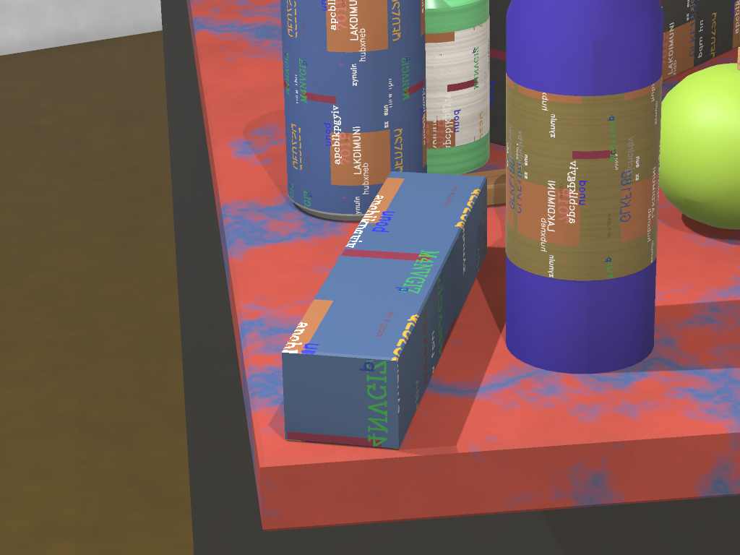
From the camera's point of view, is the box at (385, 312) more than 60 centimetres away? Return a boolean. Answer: True
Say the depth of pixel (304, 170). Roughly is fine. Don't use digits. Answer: One hundred four centimetres.
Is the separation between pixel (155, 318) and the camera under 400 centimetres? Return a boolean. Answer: True
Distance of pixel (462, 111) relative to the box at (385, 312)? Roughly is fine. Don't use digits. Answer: Twenty-five centimetres.
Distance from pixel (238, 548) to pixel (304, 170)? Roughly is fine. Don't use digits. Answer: One hundred twenty-nine centimetres.
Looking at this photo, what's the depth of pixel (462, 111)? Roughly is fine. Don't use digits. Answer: One hundred eight centimetres.
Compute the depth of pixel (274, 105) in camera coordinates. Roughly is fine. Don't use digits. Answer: One hundred twenty centimetres.
